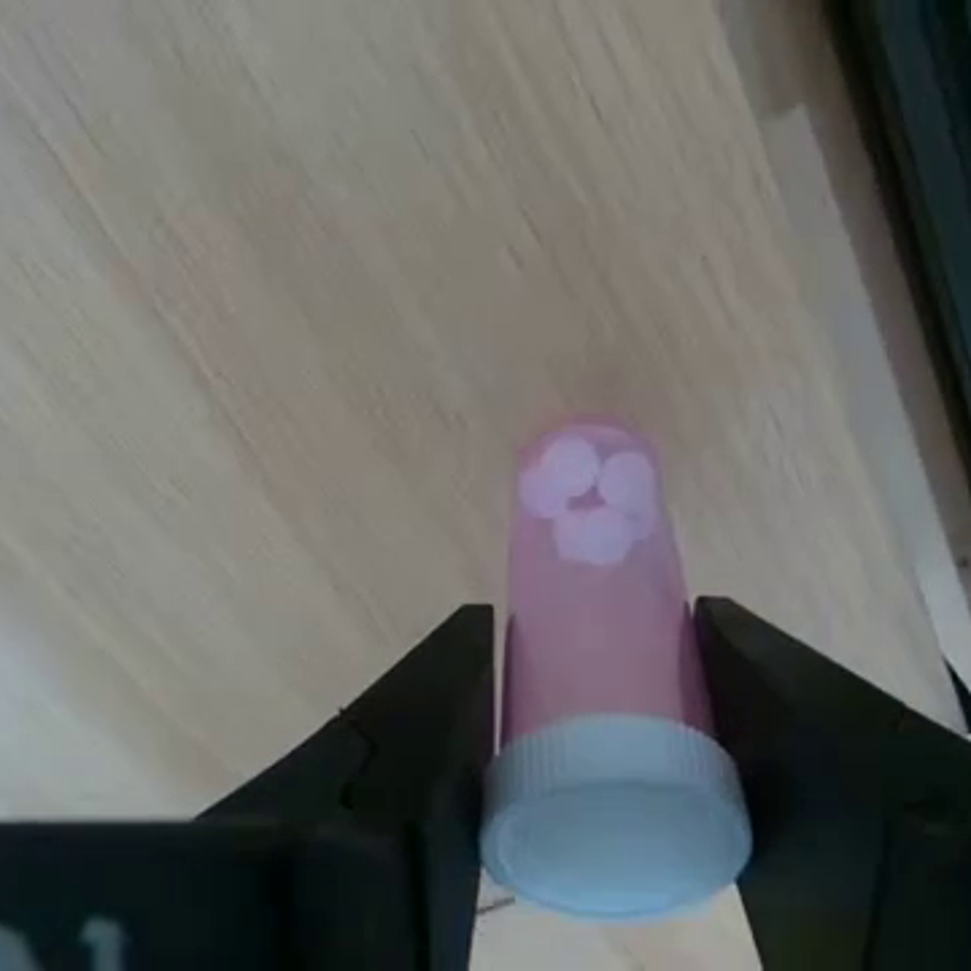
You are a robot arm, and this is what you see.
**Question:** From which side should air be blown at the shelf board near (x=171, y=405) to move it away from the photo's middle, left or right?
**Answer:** right

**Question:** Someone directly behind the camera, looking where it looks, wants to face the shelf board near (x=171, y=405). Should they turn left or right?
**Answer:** left

